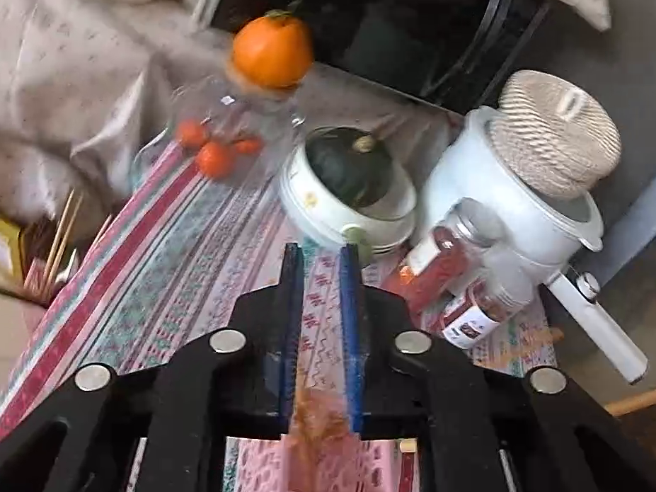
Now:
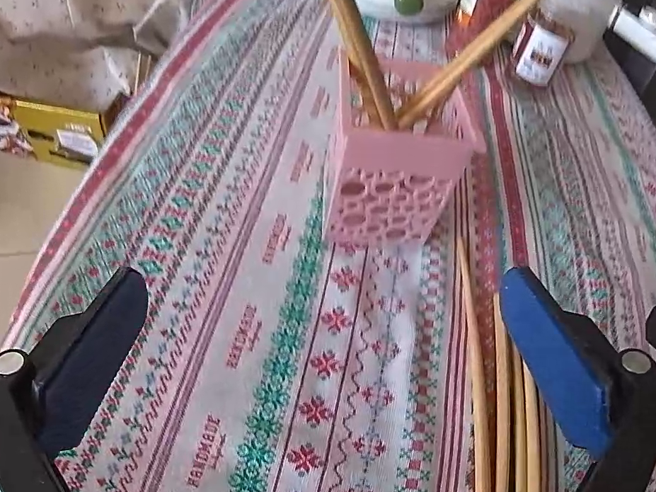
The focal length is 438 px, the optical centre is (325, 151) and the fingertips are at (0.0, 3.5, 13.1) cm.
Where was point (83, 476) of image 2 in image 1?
out of view
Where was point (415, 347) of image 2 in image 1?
out of view
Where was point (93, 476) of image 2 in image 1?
out of view
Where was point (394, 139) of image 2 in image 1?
out of view
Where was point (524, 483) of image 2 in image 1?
out of view
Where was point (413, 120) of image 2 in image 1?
[332, 458]
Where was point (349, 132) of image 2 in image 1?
[278, 490]
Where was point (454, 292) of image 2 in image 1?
out of view
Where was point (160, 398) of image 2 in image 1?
out of view
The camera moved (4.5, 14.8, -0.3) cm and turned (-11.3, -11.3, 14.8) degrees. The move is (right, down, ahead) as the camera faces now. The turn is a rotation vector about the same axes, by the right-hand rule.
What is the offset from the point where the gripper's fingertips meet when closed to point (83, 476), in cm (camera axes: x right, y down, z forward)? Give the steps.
Same point in image 1: out of view, so can't triangulate
Depth by eye ≈ 14.2 cm
Right of the camera ≈ -11.7 cm
Down from the camera ≈ 15.7 cm
From the fingertips = (right, down, depth) - fingertips = (-11.7, 15.7, 14.2) - (0.0, 3.5, 13.1) = (-11.7, 12.2, 1.1) cm
Between the fingers? no
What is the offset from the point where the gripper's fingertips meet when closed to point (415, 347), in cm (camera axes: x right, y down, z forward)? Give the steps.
Same point in image 1: out of view, so can't triangulate
Depth by eye ≈ 22.9 cm
Right of the camera ≈ 5.2 cm
Down from the camera ≈ 11.3 cm
From the fingertips = (right, down, depth) - fingertips = (5.2, 11.3, 22.9) - (0.0, 3.5, 13.1) = (5.2, 7.8, 9.8) cm
Between the fingers? no
